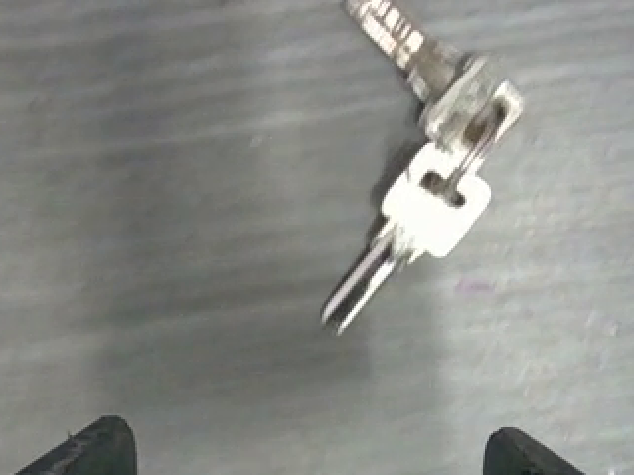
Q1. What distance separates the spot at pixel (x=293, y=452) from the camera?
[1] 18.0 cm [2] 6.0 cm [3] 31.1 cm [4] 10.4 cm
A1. [1] 18.0 cm

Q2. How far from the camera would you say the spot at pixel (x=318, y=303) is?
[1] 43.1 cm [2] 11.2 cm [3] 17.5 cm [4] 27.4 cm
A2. [3] 17.5 cm

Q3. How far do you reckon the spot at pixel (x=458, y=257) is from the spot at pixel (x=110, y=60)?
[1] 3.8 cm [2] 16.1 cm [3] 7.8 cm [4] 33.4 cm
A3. [3] 7.8 cm

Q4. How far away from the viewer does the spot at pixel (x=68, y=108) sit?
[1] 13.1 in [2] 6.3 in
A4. [2] 6.3 in

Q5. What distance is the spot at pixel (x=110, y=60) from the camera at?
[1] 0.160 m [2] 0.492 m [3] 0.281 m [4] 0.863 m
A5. [1] 0.160 m

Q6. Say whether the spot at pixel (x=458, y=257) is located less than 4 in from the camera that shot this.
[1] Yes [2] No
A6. [2] No

